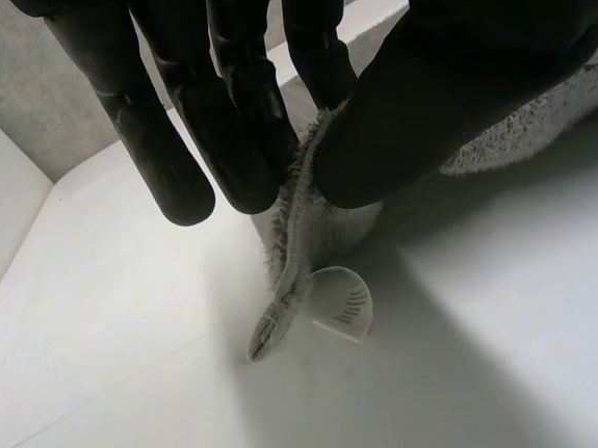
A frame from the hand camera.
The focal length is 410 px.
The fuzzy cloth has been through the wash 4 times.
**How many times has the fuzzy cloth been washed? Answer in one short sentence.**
The fuzzy cloth has been washed 4 times.

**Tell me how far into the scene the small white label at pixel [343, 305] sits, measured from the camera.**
7.2 inches

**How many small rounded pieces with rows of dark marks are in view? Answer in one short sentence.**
There is one small rounded piece with dark marks.

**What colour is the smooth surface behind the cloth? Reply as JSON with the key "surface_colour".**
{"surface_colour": "white"}

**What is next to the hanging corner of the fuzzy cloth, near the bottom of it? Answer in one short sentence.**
A small, rounded piece with dark marks on it is next to the cloth's corner.

